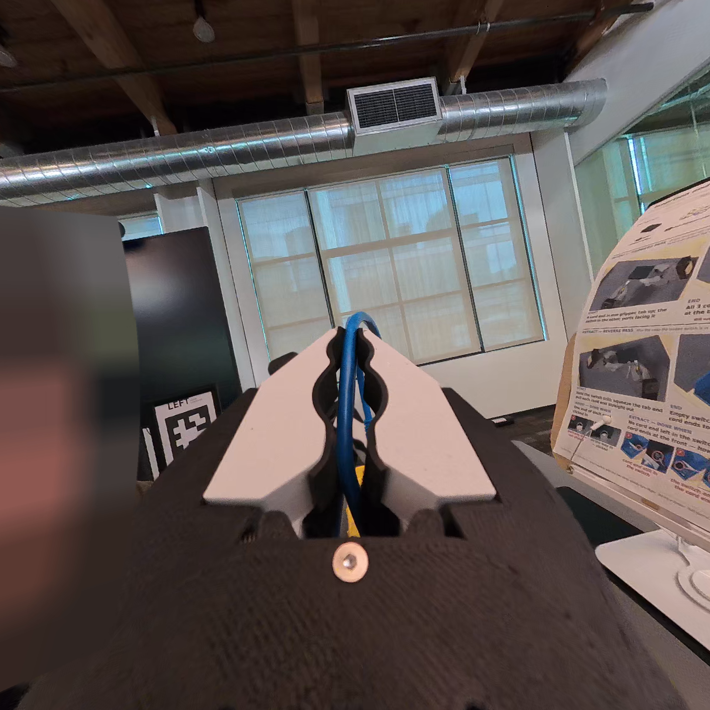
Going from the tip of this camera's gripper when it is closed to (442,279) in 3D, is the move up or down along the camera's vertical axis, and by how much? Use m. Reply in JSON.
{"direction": "up", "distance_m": 0.811}

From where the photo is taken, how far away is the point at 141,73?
1.799 metres

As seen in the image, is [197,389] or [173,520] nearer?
[173,520]

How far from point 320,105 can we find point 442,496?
3.255m

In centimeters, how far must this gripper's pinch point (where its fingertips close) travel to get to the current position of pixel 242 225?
338.8

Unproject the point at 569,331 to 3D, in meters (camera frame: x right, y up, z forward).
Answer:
(2.293, 0.247, 3.188)

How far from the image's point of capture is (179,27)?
6.658 ft

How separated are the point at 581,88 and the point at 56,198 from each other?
168.94 inches

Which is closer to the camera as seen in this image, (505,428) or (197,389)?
(197,389)

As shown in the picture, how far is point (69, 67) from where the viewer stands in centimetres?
209.8

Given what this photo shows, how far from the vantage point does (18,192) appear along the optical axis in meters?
2.194

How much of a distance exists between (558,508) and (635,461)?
434mm

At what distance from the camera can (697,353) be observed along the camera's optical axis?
1.048 ft

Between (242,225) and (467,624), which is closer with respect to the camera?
(467,624)

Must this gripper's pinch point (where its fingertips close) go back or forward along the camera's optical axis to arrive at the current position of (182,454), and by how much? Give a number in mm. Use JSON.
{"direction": "back", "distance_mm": 80}

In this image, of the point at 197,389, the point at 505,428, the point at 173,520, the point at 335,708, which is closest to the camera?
the point at 335,708

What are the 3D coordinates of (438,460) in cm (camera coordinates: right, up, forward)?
(2.0, -2.6, 7.3)

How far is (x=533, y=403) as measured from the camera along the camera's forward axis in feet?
10.571

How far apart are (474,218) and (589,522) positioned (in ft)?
11.052

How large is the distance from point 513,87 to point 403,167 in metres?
1.220

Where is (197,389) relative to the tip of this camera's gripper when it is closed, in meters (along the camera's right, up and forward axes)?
(-0.519, -0.126, 0.833)

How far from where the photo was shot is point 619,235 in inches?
112.35

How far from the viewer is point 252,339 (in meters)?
3.025

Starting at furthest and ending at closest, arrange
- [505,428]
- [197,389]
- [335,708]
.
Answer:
[505,428] → [197,389] → [335,708]

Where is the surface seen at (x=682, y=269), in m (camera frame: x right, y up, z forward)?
(0.388, 0.102, 0.353)

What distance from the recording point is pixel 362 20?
2200 millimetres

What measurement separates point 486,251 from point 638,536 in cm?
328.5
